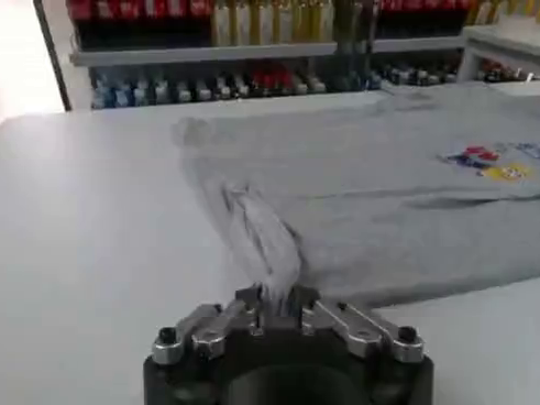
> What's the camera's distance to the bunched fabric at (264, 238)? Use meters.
0.262 meters
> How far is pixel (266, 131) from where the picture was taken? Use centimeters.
45.9 centimeters
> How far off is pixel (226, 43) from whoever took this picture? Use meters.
1.207 meters
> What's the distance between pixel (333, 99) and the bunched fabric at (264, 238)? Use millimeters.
376 millimeters
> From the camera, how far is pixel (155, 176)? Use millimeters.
363 millimeters
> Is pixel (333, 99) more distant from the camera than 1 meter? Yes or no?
no
